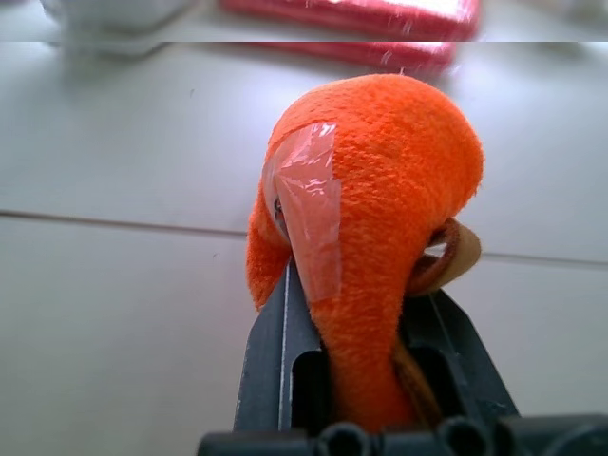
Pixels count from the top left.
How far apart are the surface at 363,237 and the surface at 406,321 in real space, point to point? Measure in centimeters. 1.6
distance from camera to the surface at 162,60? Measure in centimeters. 24.7
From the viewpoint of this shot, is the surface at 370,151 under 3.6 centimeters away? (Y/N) N
